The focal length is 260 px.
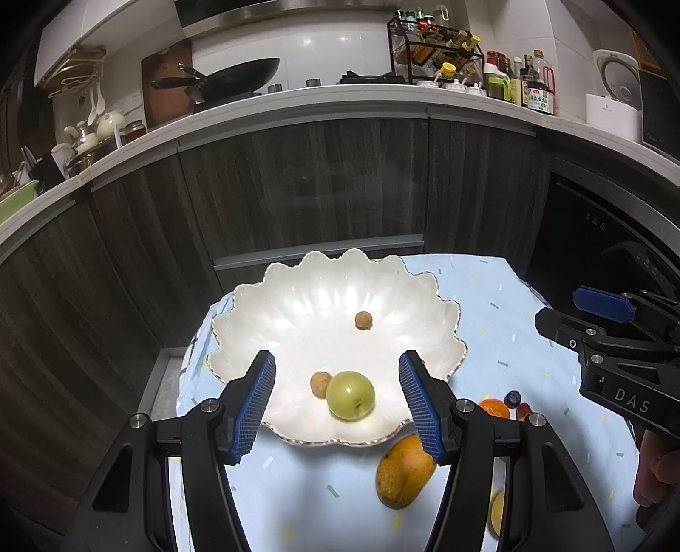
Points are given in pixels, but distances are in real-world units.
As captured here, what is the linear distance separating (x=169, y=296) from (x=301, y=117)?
65.4 cm

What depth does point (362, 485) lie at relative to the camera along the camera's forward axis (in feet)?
0.63

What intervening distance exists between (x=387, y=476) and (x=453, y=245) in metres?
0.66

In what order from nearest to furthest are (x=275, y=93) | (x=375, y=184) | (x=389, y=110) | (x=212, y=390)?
(x=212, y=390)
(x=275, y=93)
(x=389, y=110)
(x=375, y=184)

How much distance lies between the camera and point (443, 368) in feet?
0.80

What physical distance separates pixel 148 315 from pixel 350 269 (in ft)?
2.63

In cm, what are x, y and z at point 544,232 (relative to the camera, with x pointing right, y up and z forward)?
(63.2, 17.2, 59.9)

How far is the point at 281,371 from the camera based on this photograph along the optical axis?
301 millimetres

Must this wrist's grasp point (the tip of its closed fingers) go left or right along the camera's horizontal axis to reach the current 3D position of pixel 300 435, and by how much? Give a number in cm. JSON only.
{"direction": "left", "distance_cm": 3.1}

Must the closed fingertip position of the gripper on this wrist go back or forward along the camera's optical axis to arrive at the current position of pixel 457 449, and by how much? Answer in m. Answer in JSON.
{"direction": "back", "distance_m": 0.071}

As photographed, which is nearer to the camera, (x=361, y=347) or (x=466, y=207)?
(x=361, y=347)

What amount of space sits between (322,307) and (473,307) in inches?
9.16

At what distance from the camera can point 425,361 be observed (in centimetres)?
28.2

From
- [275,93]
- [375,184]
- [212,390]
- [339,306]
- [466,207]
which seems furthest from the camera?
[466,207]

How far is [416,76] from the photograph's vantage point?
0.66 metres

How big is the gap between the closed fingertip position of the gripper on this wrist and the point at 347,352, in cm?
19.5

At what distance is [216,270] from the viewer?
2.216 feet

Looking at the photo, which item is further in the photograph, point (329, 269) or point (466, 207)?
point (466, 207)

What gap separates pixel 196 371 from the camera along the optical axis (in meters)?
0.30

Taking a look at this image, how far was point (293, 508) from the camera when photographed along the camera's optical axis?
174mm

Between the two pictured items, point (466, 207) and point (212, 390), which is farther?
point (466, 207)

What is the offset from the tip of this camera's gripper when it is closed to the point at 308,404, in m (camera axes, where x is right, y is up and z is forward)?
(-0.030, -0.090, 0.131)

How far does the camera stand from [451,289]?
0.40 m

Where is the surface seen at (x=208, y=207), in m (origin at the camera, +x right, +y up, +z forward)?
(-0.321, 0.201, 0.571)

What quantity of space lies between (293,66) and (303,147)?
652 millimetres

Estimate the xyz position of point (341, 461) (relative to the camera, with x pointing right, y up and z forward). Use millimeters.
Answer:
(4, -168, 215)

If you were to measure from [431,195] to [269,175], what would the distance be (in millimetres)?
398
